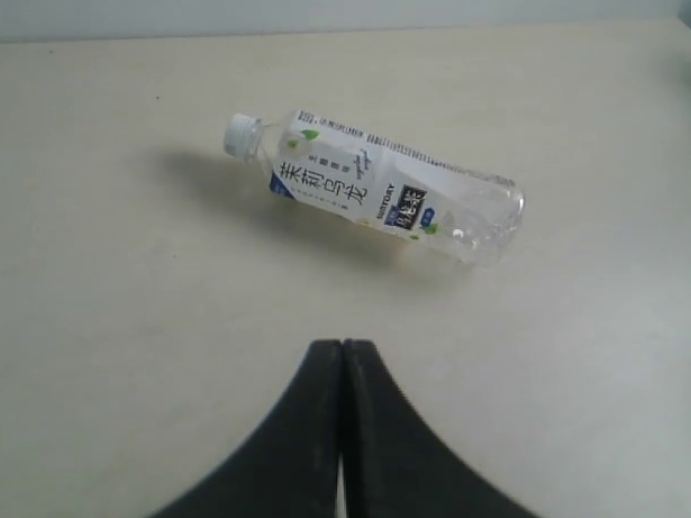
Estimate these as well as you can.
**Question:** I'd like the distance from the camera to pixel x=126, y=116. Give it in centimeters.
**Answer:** Somewhere near 42.0 centimeters.

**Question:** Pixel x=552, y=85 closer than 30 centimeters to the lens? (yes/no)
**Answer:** no

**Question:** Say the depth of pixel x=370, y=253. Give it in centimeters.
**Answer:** It's 40.2 centimeters away.

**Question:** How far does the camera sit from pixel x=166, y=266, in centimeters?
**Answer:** Estimated at 35.5 centimeters.

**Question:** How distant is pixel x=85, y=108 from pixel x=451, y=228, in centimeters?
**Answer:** 28.6 centimeters

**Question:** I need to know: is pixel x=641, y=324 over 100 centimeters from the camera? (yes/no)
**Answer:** no

